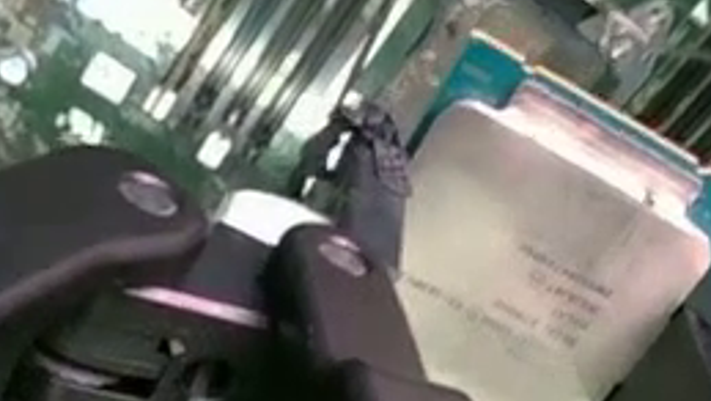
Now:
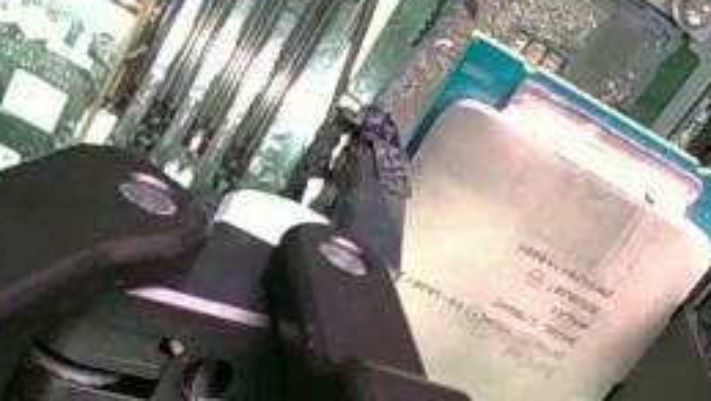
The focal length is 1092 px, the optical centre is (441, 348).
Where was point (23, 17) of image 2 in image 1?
[106, 15]
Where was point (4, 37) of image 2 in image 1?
[90, 28]
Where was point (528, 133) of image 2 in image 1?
moved
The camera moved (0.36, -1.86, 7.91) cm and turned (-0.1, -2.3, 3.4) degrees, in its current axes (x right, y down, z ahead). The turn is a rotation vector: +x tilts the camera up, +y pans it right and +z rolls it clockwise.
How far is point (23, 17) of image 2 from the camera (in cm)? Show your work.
Match in image 1: (106, 15)
Lens distortion: small
Corrected for the turn = (106, 15) rotated by (0.1, 2.3, -3.4) degrees = (134, 36)
Shift in x = 134 - 23 = 111 px
Pixels from centre = 134 - 441 = -307 px
Depth = (focal length * move right - pixels from centre * move ahead) / shift = (1092 * 0.36 - (-307) * 7.91) / 111 = (393.12 - (-2428.37)) / 111 = 2821.49 / 111 = 25.4 cm
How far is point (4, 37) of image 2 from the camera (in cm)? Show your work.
Match in image 1: (90, 28)
Lens distortion: small
Corrected for the turn = (90, 28) rotated by (0.1, 2.3, -3.4) degrees = (119, 50)
Shift in x = 119 - 4 = 115 px
Pixels from centre = 119 - 441 = -322 px
Depth = (focal length * move right - pixels from centre * move ahead) / shift = (1092 * 0.36 - (-322) * 7.91) / 115 = (393.12 - (-2547.02)) / 115 = 2940.14 / 115 = 25.6 cm
